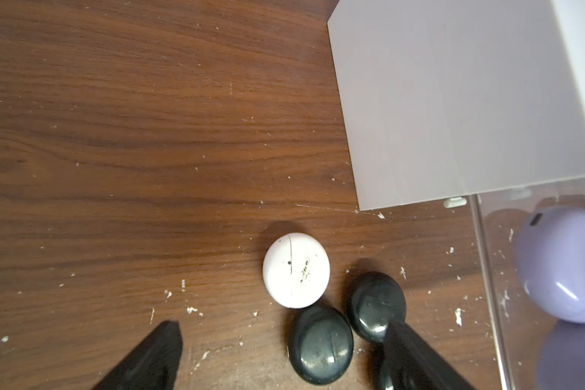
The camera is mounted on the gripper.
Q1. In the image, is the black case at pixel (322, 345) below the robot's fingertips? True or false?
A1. True.

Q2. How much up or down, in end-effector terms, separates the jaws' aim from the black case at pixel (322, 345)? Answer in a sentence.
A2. The vertical component of the black case at pixel (322, 345)'s offset from the gripper axis, in the wrist image, is 85 millimetres down.

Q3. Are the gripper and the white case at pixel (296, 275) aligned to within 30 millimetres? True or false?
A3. False.

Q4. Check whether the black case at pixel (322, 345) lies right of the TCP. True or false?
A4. True.

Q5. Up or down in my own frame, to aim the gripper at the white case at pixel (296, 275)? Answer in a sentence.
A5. In the tool frame, the vertical direction toward the white case at pixel (296, 275) is down.

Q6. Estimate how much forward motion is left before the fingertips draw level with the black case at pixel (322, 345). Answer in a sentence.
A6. In the gripper's forward direction, the gap from the tips to the black case at pixel (322, 345) measures 45 millimetres.

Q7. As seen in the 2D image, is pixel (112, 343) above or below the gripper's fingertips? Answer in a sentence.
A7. Pixel (112, 343) appears below the gripper's fingertips in the 2D image.

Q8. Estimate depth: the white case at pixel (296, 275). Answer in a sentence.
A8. By my estimate, the white case at pixel (296, 275) is 178 millimetres from the camera.

